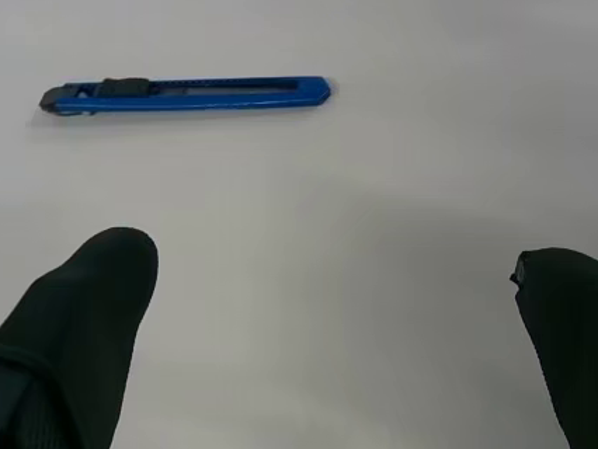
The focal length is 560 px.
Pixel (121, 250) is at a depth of 9.3 cm.
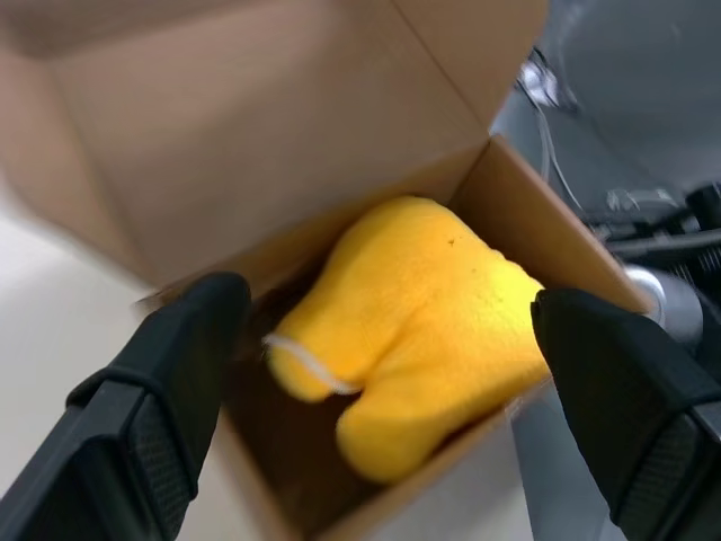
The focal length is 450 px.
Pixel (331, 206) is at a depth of 16.6 cm.
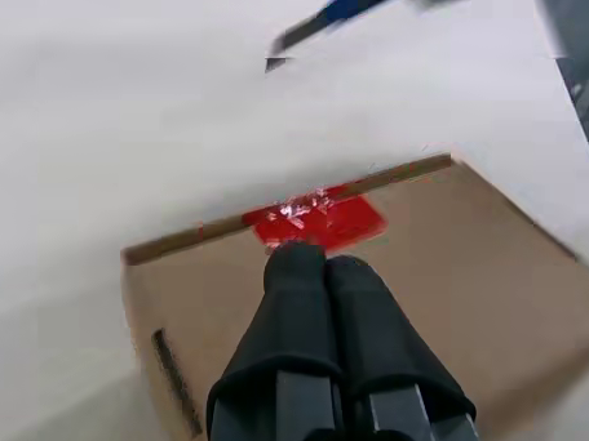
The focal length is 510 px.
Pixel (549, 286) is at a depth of 17.9 cm.
